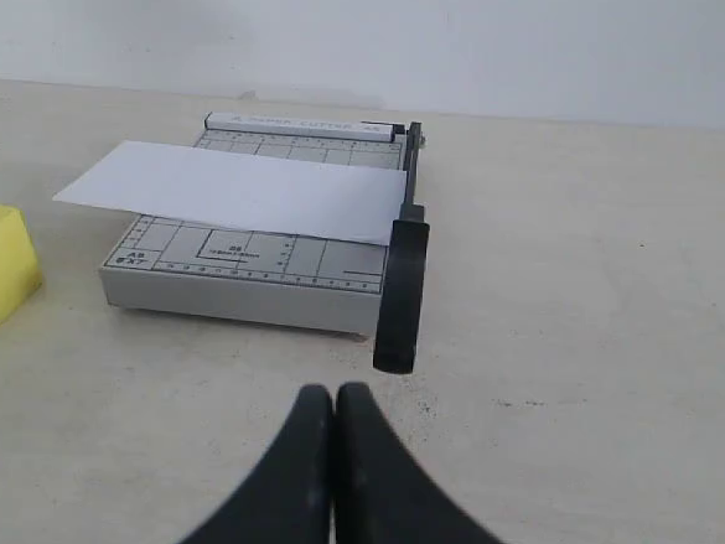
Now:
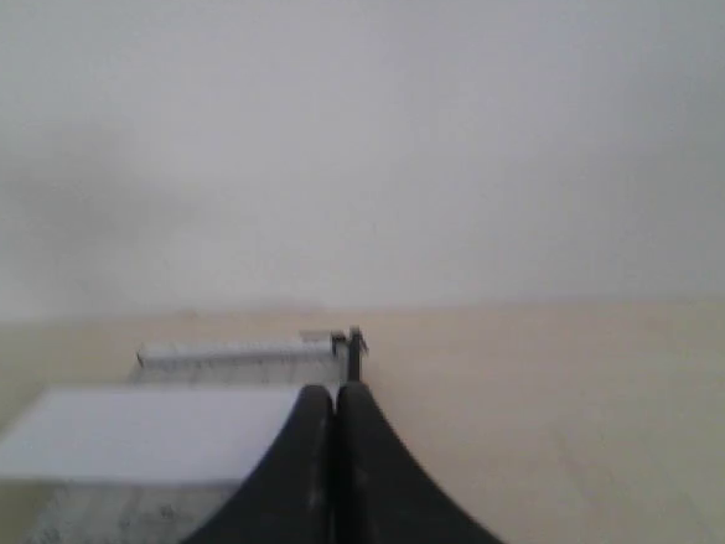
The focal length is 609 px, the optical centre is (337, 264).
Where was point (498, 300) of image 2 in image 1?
[564, 116]
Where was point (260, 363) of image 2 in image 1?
[320, 143]
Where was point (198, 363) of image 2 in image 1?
[261, 136]
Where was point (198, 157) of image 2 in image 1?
out of view
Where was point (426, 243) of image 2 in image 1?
[501, 44]
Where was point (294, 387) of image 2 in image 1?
[350, 168]
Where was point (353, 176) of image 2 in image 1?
out of view
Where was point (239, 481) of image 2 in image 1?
[299, 233]
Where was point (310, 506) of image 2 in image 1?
on the gripper
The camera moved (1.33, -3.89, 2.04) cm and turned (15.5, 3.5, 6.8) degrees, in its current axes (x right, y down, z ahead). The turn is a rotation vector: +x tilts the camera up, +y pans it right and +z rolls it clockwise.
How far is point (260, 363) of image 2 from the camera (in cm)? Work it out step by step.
Same point in image 1: (320, 143)
Lens distortion: small
Without the rotation = (320, 143) rotated by (-15.5, -3.5, -6.8) degrees = (279, 314)
Disparity in y = 314 - 363 = -49 px
Pixels from centre = 314 - 264 = 50 px
Depth = (focal length × move down - pixels from centre × move ahead) / disparity = (609 × (-3.89) - 50 × 2.04) / (-49) = (-2369.01 - 102) / (-49) = -2471.01 / (-49) = 50.4 cm
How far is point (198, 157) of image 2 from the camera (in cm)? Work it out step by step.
Same point in image 1: out of view, so can't triangulate
Depth ≈ 60.9 cm
